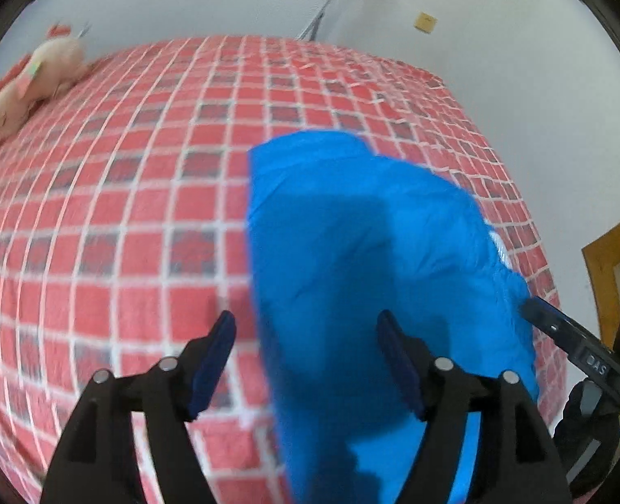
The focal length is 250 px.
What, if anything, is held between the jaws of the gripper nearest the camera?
Nothing is clearly held
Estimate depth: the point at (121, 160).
8.2 inches
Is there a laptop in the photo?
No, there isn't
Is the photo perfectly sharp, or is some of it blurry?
Some of it is blurry
